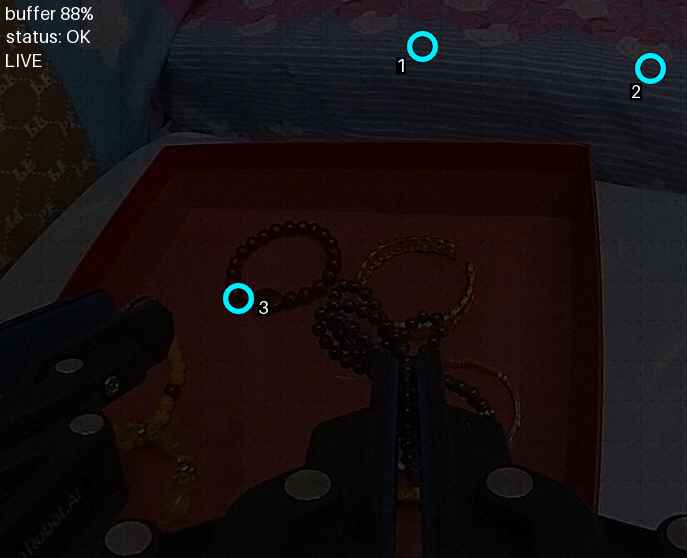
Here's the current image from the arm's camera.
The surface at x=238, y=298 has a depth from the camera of 296 millimetres.
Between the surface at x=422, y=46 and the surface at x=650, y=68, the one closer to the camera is the surface at x=650, y=68.
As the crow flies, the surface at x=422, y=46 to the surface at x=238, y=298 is 208 millimetres.
